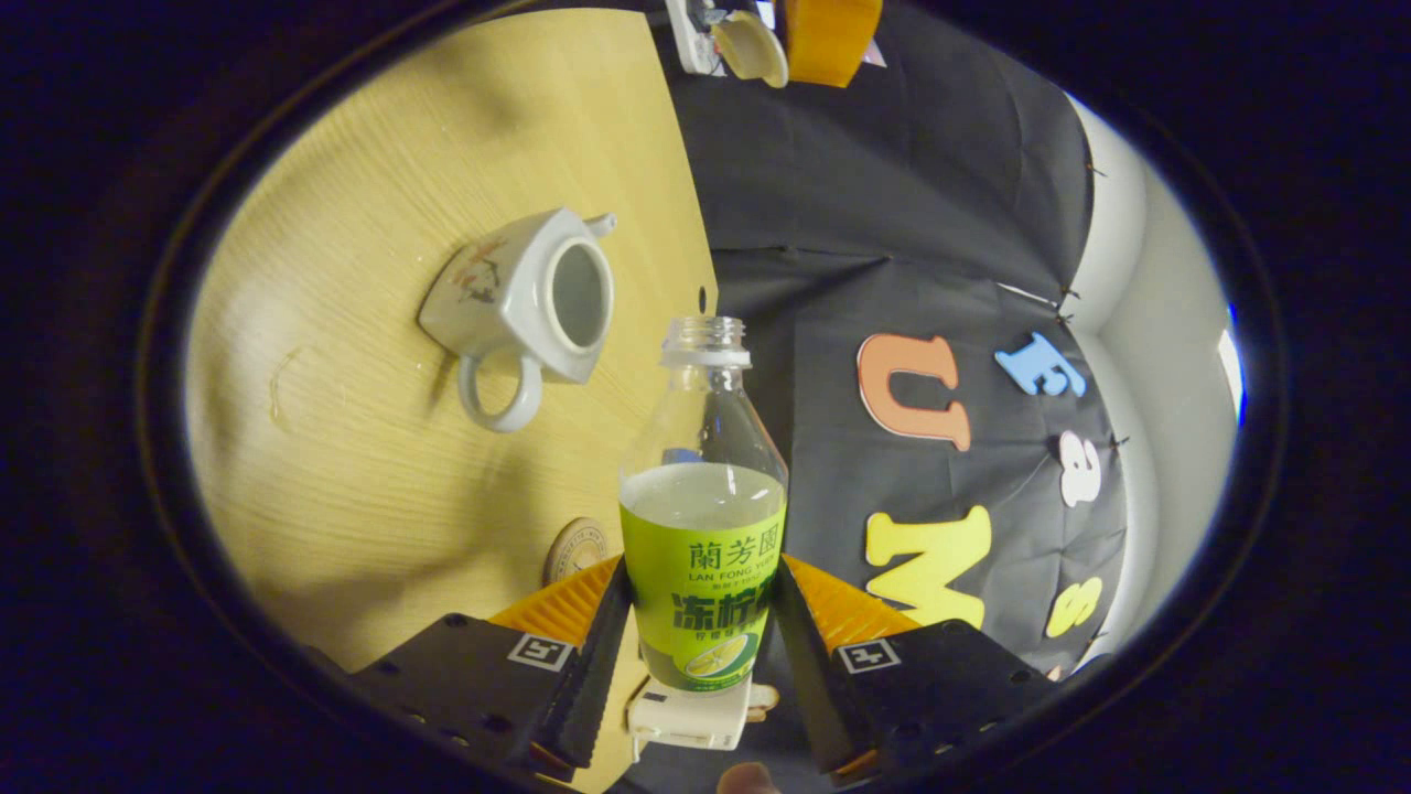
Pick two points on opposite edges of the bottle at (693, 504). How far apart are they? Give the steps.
True size ≈ 5.3 cm
Edges: (620, 504), (785, 504)
Size in the image = 785 - 620 = 165 px
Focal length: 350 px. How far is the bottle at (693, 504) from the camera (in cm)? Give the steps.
Depth = focal length · true size / size in the image = 350 · 5.3 / 165 = 11.2 cm
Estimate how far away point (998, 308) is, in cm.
89.9
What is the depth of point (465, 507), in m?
0.161
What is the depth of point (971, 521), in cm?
57.3
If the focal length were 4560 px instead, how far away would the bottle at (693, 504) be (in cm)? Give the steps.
Depth = focal length · true size / size in the image = 4560 · 5.3 / 165 = 146.5 cm
